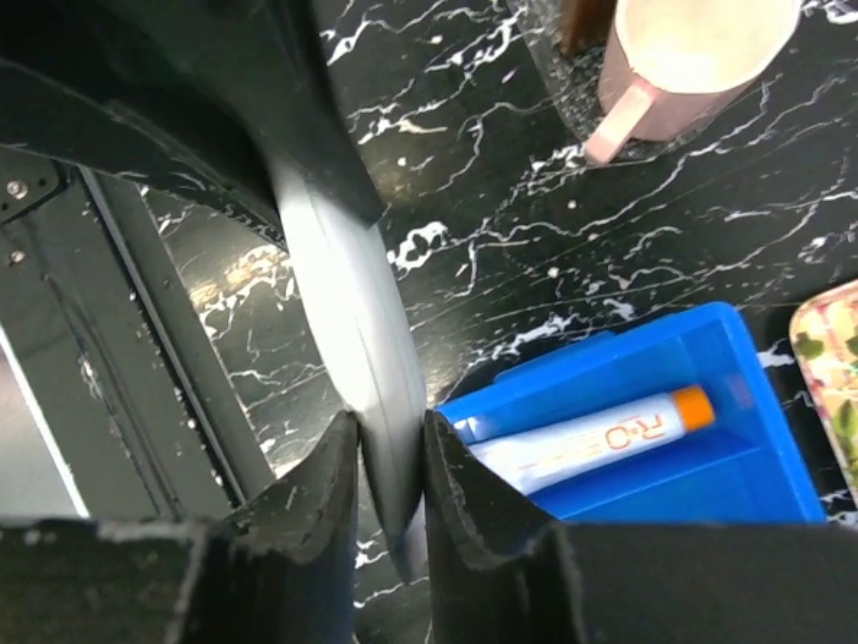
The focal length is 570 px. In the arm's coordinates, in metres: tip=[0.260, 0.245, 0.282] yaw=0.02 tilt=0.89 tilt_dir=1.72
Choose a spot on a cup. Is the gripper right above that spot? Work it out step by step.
Cup: pixel (682, 57)
Where the gripper would land: (394, 426)
Error right in the image ≈ 0.121 m
Error up in the image ≈ 0.168 m
Image right, in the arm's axes = (cos(yaw), sin(yaw)) = (cos(0.02), sin(0.02)) = (1.000, 0.020)
Image up, in the arm's axes = (-sin(yaw), cos(yaw)) = (-0.020, 1.000)
Move = error right × image right + error up × image up = 0.121 × (1.000, 0.020) + 0.168 × (-0.020, 1.000) = (0.118, 0.170) m
Target = tip + move = (0.260, 0.245) + (0.118, 0.170) = (0.378, 0.415) m
Length of the move = √(0.118² + 0.170²) = 0.207 m
Lined up (within 0.02 m)? 0.207 ≥ 0.02, so no
